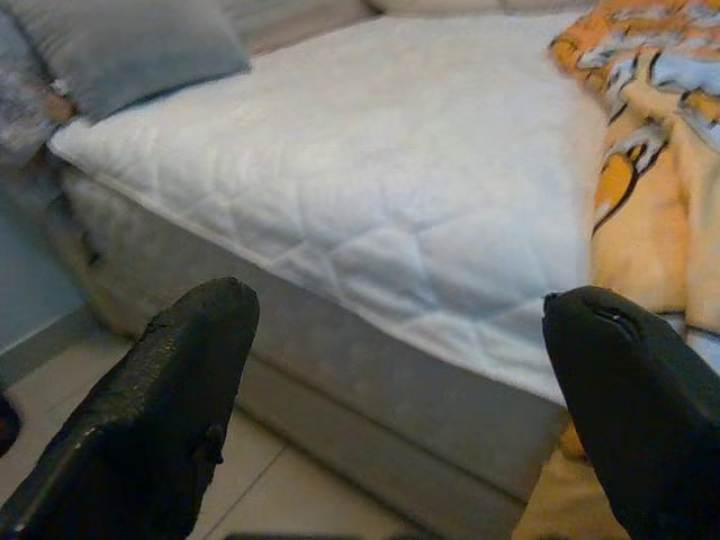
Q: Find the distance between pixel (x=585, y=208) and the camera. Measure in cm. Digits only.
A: 42.7
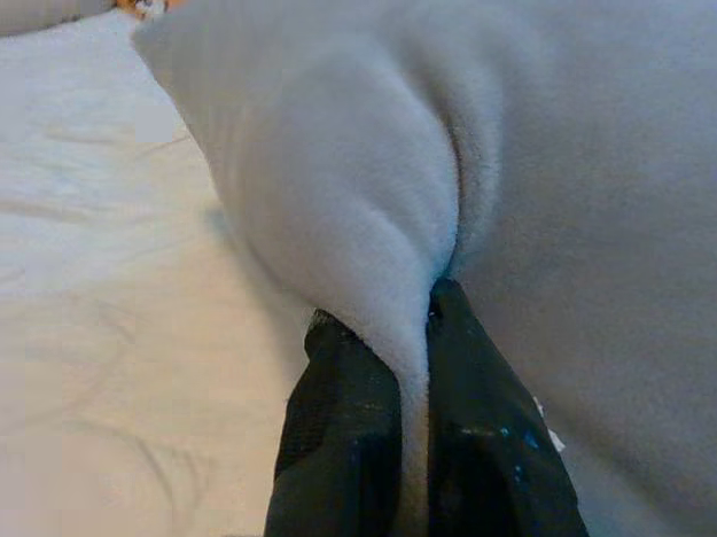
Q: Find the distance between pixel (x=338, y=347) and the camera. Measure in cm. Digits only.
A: 6.9
